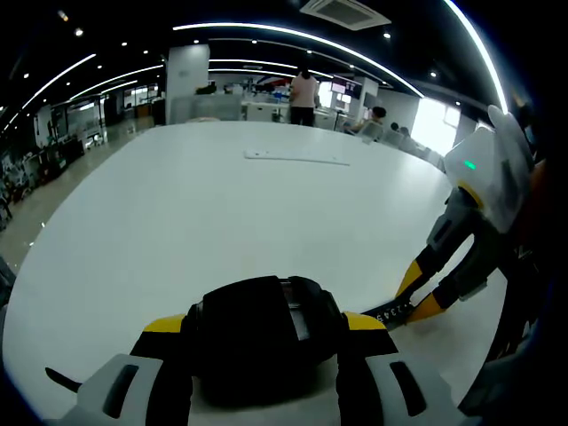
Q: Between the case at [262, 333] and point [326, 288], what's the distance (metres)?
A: 0.124 m
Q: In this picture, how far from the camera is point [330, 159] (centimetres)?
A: Point [330, 159] sits about 51.2 cm away.
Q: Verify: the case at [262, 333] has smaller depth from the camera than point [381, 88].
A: Yes
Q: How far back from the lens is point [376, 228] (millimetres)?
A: 270 mm or so.
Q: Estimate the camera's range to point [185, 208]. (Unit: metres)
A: Close to 0.248 m.
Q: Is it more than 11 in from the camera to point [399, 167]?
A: Yes
